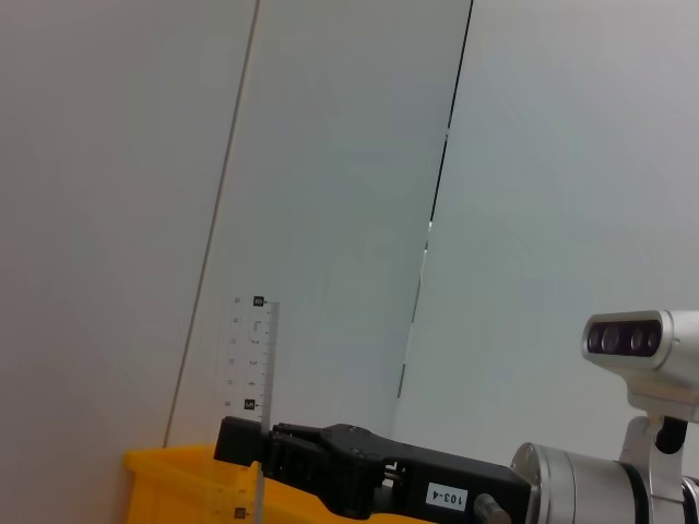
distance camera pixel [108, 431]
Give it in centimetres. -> 46.5 centimetres
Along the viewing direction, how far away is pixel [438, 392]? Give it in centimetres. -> 83.6 centimetres
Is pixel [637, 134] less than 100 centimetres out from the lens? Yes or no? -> Yes
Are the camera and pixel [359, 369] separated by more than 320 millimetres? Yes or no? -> Yes
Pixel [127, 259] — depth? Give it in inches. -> 18.1 inches
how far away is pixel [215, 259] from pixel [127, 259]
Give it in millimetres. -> 87 millimetres
